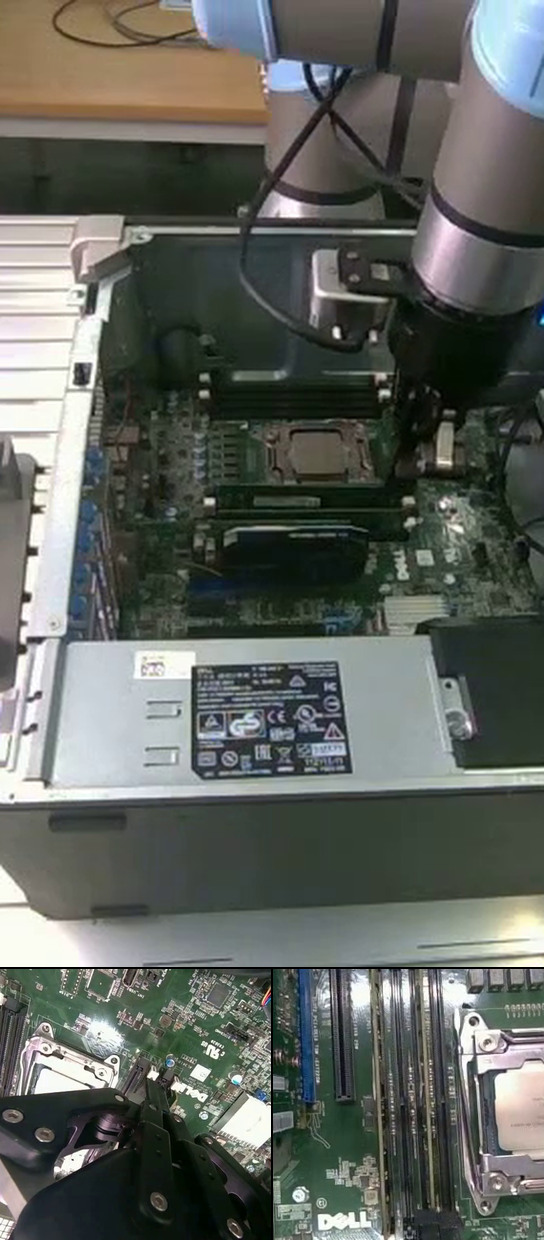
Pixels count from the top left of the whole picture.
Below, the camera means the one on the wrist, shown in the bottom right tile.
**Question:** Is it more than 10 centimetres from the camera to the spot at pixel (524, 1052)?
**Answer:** Yes.

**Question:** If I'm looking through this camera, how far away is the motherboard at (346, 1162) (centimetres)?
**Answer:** ~19.3 centimetres.

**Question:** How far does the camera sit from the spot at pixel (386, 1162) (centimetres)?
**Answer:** ~19.4 centimetres.

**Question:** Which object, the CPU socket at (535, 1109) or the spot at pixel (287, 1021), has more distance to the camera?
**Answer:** The CPU socket at (535, 1109).

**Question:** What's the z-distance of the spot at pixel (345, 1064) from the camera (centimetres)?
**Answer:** ~18.6 centimetres.

